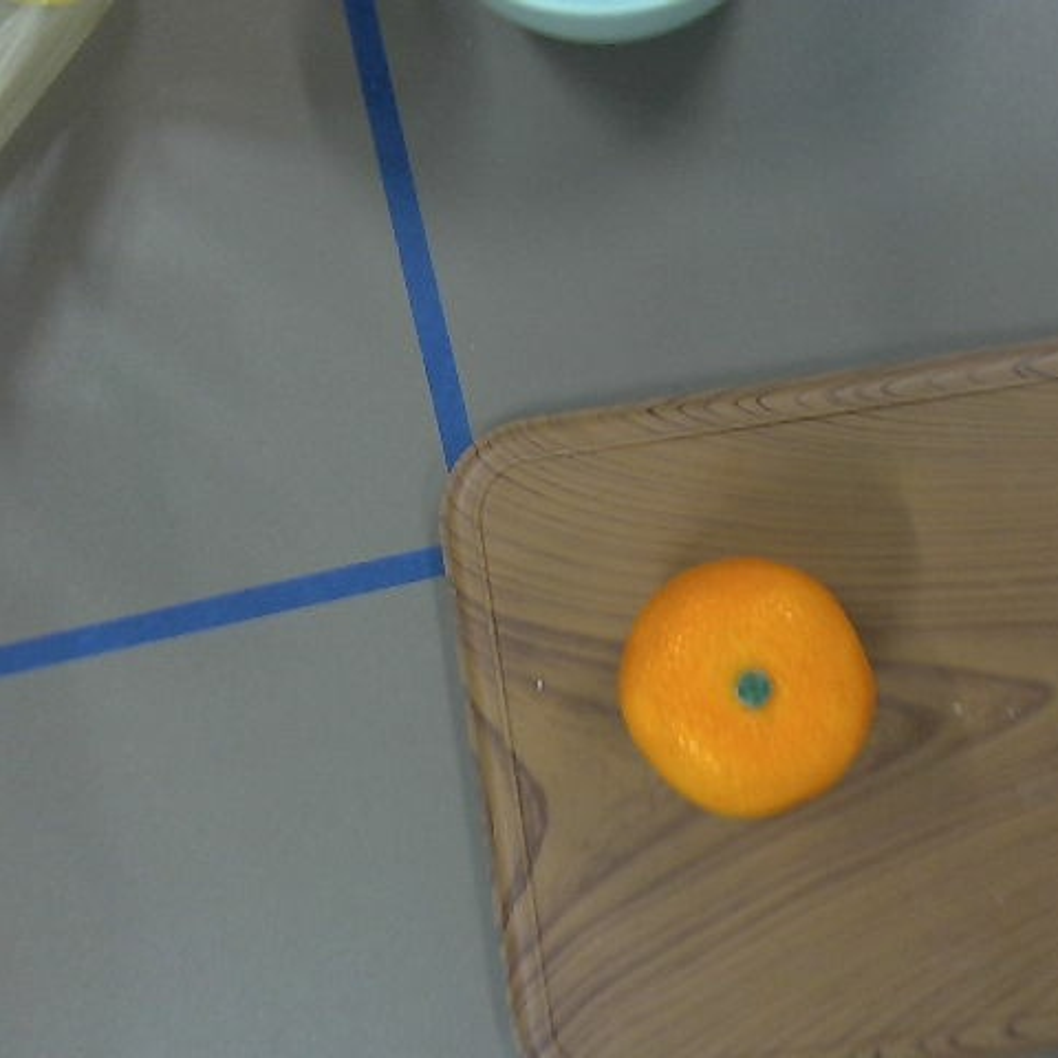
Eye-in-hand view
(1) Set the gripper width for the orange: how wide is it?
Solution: Side to side, the width of the orange is about 6.7 cm.
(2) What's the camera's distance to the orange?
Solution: The camera sees the orange at a depth of 27.2 cm.
